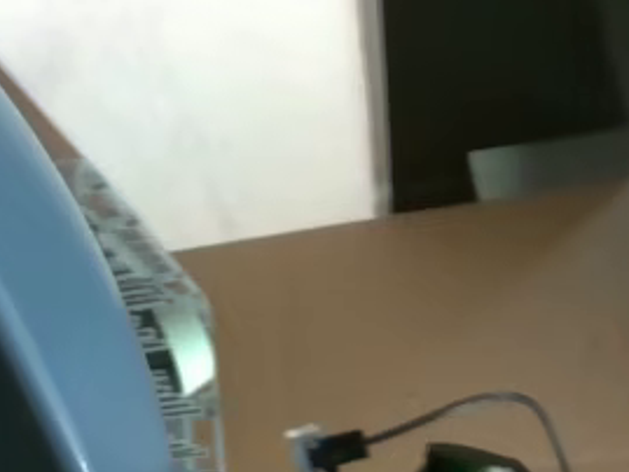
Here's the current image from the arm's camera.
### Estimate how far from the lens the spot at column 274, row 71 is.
83.7 cm

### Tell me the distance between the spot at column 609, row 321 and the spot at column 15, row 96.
87.6 cm

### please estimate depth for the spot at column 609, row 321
117.4 cm

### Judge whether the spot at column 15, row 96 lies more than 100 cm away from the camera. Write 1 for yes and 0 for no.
0

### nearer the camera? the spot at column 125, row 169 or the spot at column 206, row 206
the spot at column 125, row 169

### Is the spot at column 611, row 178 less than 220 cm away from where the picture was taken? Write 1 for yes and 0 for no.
1

